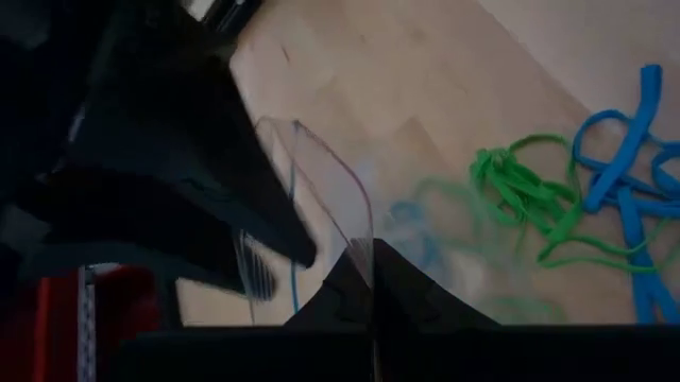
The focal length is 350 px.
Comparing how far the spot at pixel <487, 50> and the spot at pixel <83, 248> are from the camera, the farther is the spot at pixel <487, 50>.
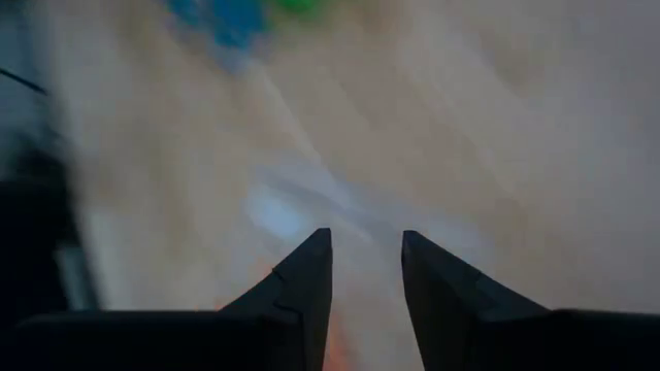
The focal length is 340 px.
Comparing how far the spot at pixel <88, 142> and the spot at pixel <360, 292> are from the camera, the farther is the spot at pixel <88, 142>.
